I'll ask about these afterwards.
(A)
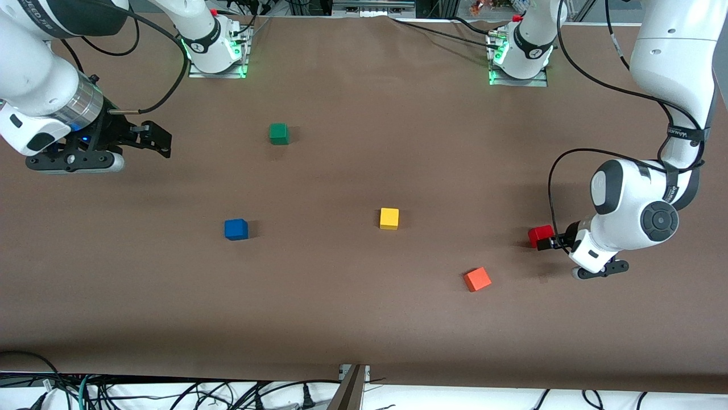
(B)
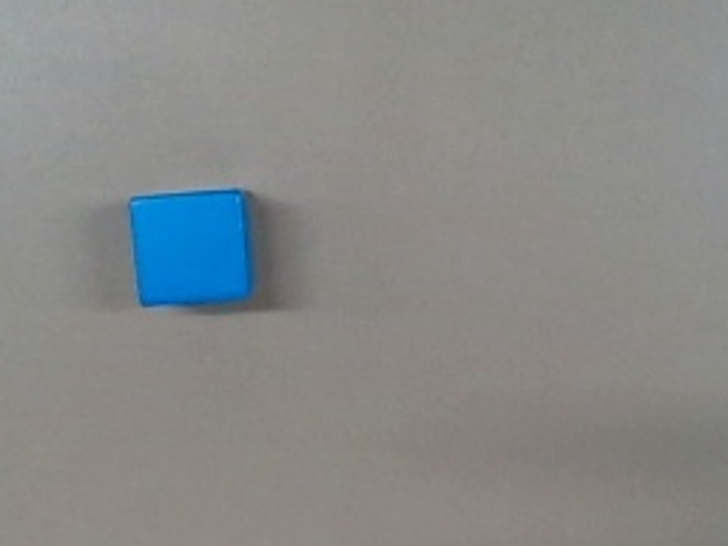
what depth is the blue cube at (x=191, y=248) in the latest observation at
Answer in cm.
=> 49.3
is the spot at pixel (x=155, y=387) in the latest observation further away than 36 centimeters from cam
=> yes
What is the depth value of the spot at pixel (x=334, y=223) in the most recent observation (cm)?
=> 54.2
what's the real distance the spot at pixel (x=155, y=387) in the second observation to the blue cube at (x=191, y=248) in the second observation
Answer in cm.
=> 9.1
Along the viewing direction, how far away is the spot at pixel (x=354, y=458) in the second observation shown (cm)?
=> 55.4
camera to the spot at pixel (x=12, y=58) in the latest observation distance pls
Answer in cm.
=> 52.8
